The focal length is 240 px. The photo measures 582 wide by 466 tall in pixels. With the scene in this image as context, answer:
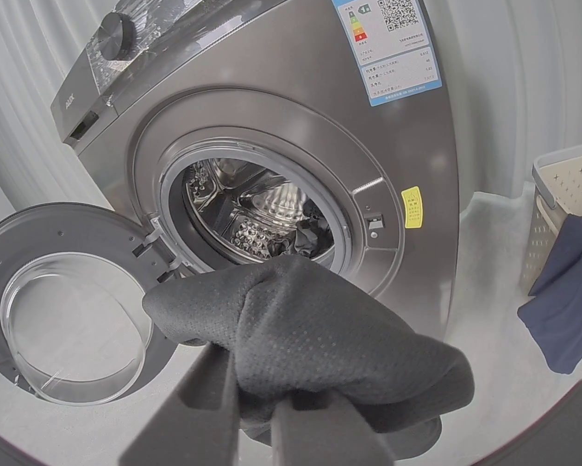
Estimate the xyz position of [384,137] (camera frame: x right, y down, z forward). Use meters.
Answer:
(0.091, -0.087, 0.213)

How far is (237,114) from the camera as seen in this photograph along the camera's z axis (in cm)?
23.8

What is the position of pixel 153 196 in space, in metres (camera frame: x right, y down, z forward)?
(-0.241, -0.058, 0.375)

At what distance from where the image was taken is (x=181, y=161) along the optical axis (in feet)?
0.961

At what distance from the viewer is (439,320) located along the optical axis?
1.257ft

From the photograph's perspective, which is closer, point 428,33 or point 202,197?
point 428,33

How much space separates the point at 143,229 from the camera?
41.1cm

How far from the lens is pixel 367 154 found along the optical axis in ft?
0.767

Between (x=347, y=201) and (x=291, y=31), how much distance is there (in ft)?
0.621

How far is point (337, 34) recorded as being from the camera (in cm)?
15.7

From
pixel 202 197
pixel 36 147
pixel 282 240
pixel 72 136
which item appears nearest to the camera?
pixel 72 136

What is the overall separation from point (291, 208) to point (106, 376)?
0.646m

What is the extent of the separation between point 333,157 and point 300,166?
0.039 meters

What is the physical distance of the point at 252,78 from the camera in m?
0.198

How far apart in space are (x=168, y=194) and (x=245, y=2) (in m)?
0.296

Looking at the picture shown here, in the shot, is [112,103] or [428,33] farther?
[112,103]

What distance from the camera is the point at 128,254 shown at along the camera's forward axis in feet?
1.253

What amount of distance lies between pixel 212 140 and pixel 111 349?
0.474 m

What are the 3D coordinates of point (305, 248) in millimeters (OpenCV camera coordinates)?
(32, 34, 537)

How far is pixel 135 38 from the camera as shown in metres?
0.173

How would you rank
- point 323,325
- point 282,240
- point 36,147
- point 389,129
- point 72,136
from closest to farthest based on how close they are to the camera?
point 323,325
point 389,129
point 72,136
point 282,240
point 36,147

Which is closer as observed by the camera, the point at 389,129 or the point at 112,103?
the point at 389,129

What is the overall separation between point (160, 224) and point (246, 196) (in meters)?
0.328
